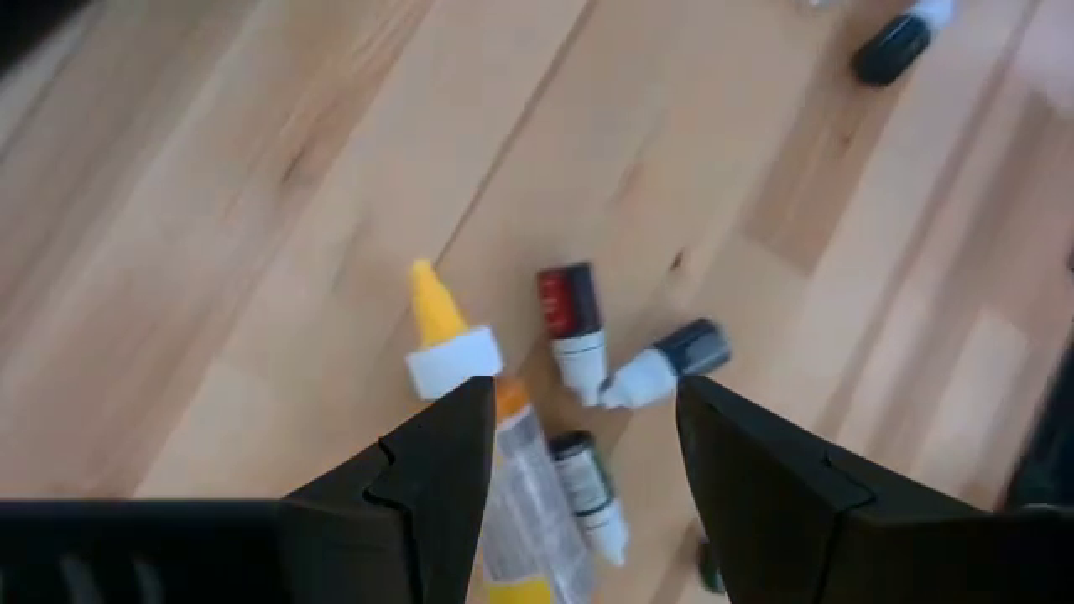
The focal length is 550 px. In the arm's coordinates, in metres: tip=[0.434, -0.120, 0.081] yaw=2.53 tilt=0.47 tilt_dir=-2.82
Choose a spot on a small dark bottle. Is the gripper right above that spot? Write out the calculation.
Small dark bottle: pixel (890, 52)
Where the gripper would land: (518, 373)
Offset right in the image ≈ 0.151 m
Offset up in the image ≈ 0.122 m
Image right, in the arm's axes = (cos(yaw), sin(yaw)) = (cos(2.53), sin(2.53)) = (-0.819, 0.574)
Image up, in the arm's axes = (-sin(yaw), cos(yaw)) = (-0.574, -0.819)
Move = offset right * image right + offset up * image up = 0.151 * (-0.819, 0.574) + 0.122 * (-0.574, -0.819) = (-0.194, -0.013) m
Goal = tip + move = (0.434, -0.120) + (-0.194, -0.013) = (0.240, -0.133) m
Length of the move = sqrt((-0.194)^2 + (-0.013)^2) = 0.194 m
Lined up (within 0.02 m)? 0.194 >= 0.02, so no
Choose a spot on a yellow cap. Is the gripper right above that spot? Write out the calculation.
Yellow cap: pixel (442, 324)
Where the gripper would land: (518, 373)
Offset right in the image ≈ -0.023 m
Offset up in the image ≈ 0.016 m
Image right, in the arm's axes = (cos(yaw), sin(yaw)) = (cos(2.53), sin(2.53)) = (-0.819, 0.574)
Image up, in the arm's axes = (-sin(yaw), cos(yaw)) = (-0.574, -0.819)
Move = offset right * image right + offset up * image up = -0.023 * (-0.819, 0.574) + 0.016 * (-0.574, -0.819) = (0.010, -0.026) m
Goal = tip + move = (0.434, -0.120) + (0.010, -0.026) = (0.444, -0.146) m
Length of the move = sqrt(0.010^2 + (-0.026)^2) = 0.028 m
Lined up (within 0.02 m)? 0.028 >= 0.02, so no
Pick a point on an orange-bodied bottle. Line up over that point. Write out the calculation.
Orange-bodied bottle: pixel (534, 554)
Where the gripper would land: (518, 373)
Offset right in the image ≈ 0.003 m
Offset up in the image ≈ -0.053 m
Image right, in the arm's axes = (cos(yaw), sin(yaw)) = (cos(2.53), sin(2.53)) = (-0.819, 0.574)
Image up, in the arm's axes = (-sin(yaw), cos(yaw)) = (-0.574, -0.819)
Move = offset right * image right + offset up * image up = 0.003 * (-0.819, 0.574) + (-0.053) * (-0.574, -0.819) = (0.028, 0.045) m
Goal = tip + move = (0.434, -0.120) + (0.028, 0.045) = (0.462, -0.075) m
Length of the move = sqrt(0.028^2 + 0.045^2) = 0.053 m
Lined up to begin with (within 0.02 m)? 0.053 >= 0.02, so no
